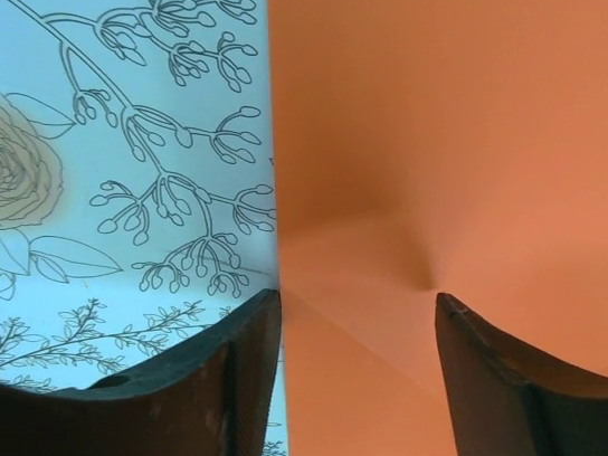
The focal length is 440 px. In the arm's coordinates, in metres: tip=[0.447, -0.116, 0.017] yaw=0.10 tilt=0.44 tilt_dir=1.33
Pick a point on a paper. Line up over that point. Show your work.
Paper: at (138, 203)
Spot straight below the gripper: (354, 289)
Gap right in the picture ≈ -0.065 m
Gap up in the picture ≈ 0.038 m
Picture right, in the arm's axes = (cos(yaw), sin(yaw)) = (cos(0.10), sin(0.10)) = (0.995, 0.100)
Picture up, in the arm's axes = (-sin(yaw), cos(yaw)) = (-0.100, 0.995)
Move = gap right · picture right + gap up · picture up = -0.065 · (0.995, 0.100) + 0.038 · (-0.100, 0.995) = (-0.068, 0.031) m
New position = tip + move = (0.447, -0.116) + (-0.068, 0.031) = (0.379, -0.085) m
Length of the move = √((-0.068)² + 0.031²) = 0.075 m
Already lined up (within 0.02 m)? 0.075 ≥ 0.02, so no
